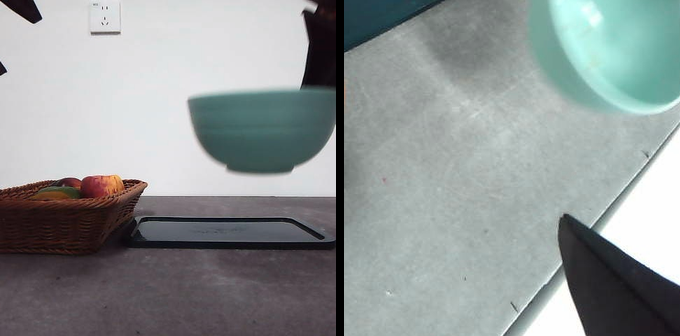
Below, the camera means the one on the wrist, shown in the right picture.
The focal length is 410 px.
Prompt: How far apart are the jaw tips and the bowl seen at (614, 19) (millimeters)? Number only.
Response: 234

